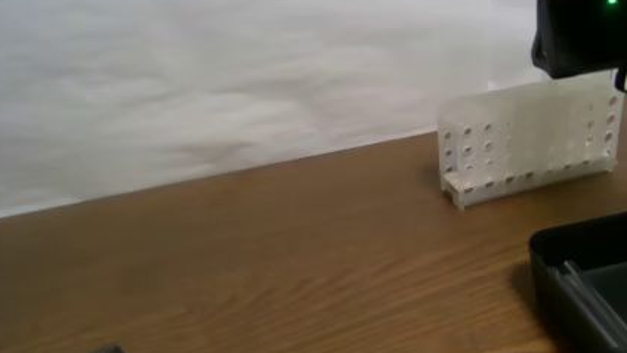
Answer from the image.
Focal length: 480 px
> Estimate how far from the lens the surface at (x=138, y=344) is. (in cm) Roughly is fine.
It's 38 cm away.
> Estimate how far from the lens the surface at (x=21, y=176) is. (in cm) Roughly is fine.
It's 63 cm away.
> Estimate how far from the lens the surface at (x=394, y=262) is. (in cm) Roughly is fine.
It's 41 cm away.
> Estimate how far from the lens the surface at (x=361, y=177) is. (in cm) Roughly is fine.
It's 57 cm away.
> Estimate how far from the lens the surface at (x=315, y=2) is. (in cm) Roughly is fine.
It's 57 cm away.
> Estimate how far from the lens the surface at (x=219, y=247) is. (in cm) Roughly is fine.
It's 49 cm away.
